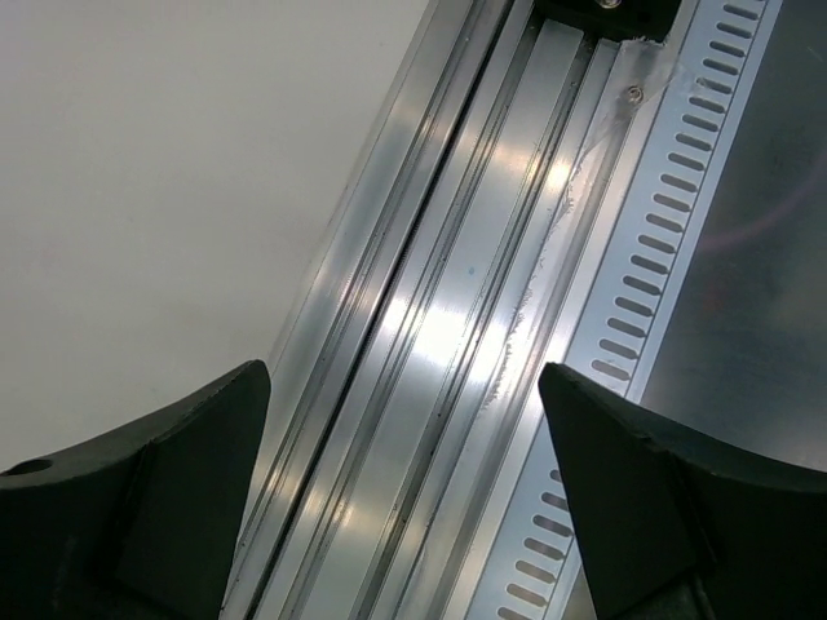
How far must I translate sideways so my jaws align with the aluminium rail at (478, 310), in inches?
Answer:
right by 1.3 in
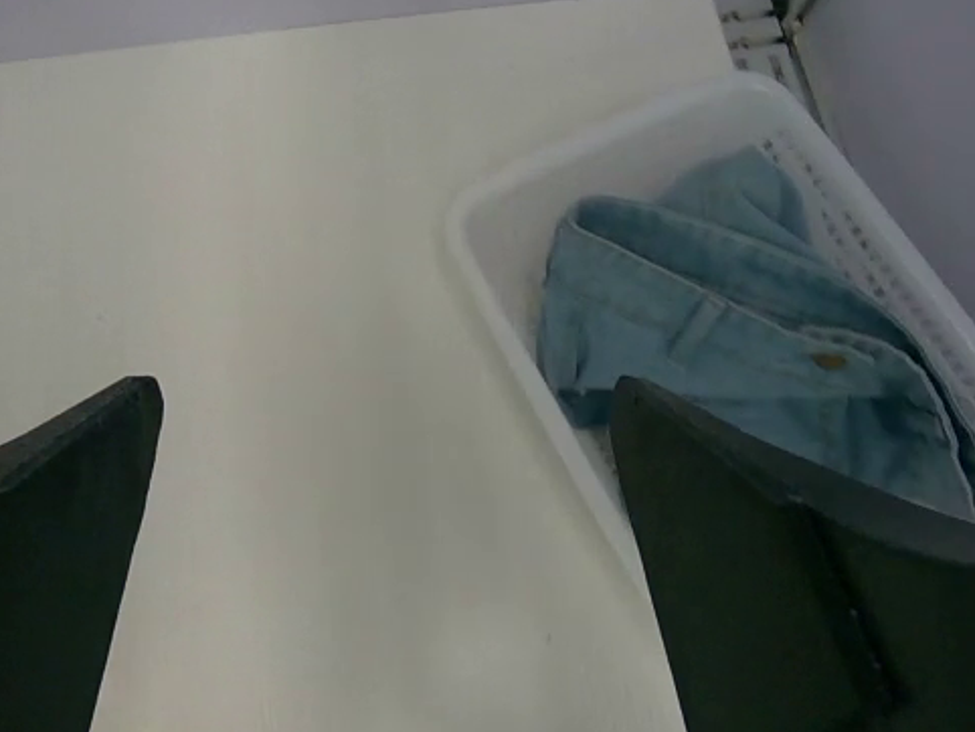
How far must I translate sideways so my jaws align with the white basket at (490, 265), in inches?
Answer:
right by 2.7 in
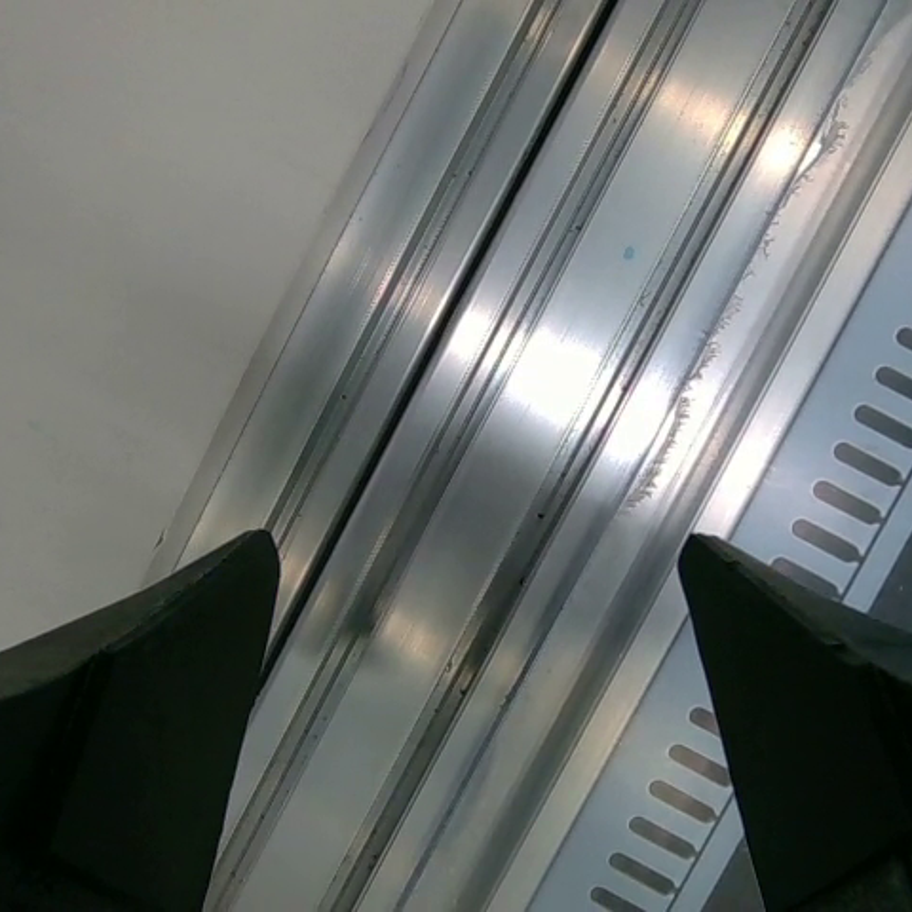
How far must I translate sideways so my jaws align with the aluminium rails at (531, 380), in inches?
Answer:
right by 0.4 in
